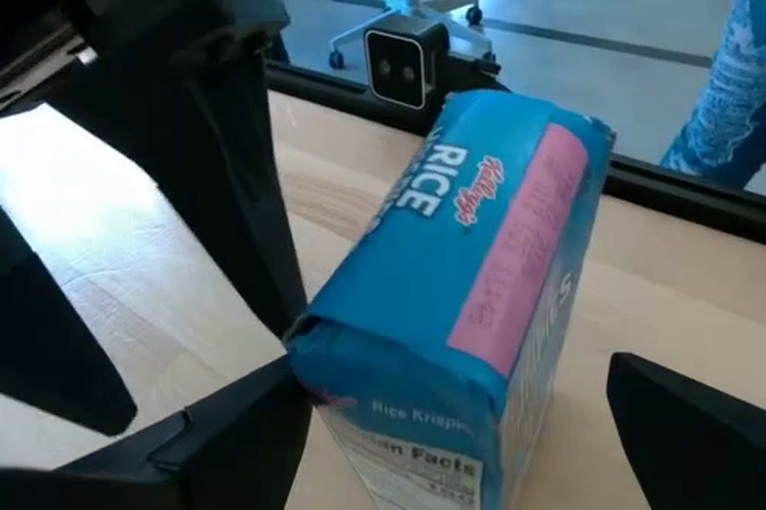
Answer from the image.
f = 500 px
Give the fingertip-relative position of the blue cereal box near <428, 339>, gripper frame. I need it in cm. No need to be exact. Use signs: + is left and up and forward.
[1, 2, -3]
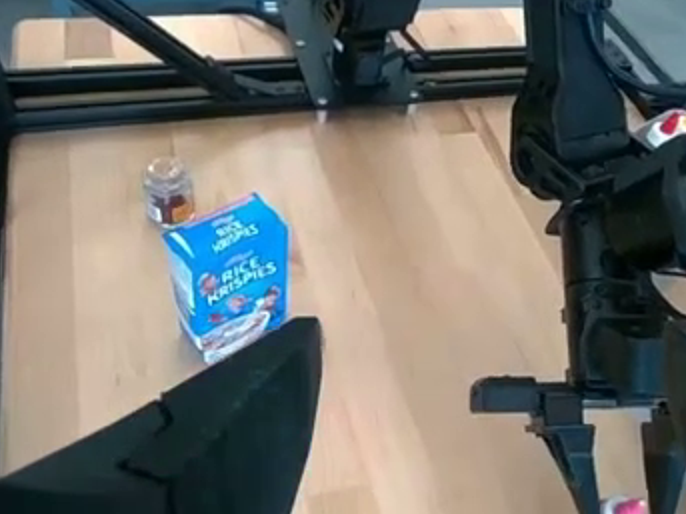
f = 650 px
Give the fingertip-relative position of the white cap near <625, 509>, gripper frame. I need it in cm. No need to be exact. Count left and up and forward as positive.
[-10, -24, 21]
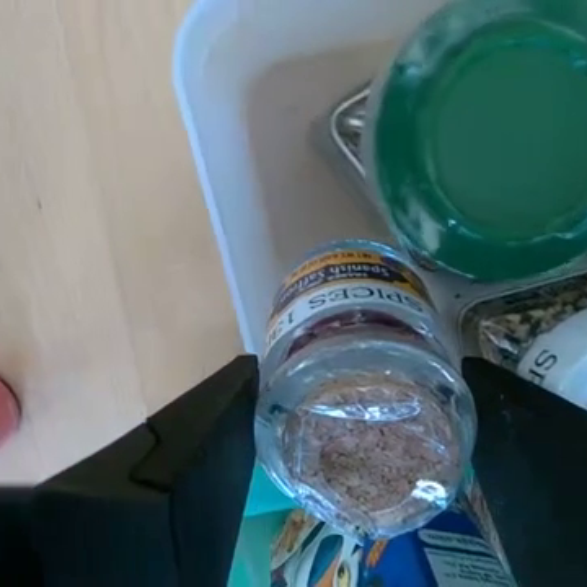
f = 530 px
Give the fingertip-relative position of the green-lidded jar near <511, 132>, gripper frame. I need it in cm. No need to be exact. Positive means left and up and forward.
[-2, 5, -1]
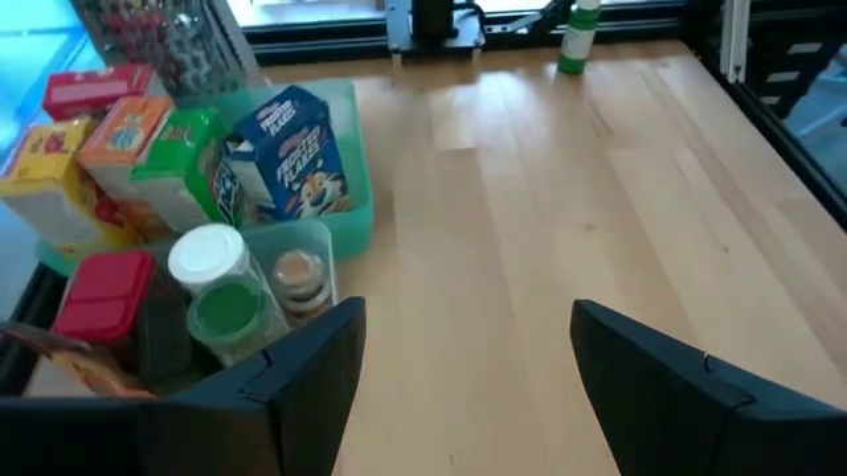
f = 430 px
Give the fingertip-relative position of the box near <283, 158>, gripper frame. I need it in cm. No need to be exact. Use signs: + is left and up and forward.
[12, 1, 22]
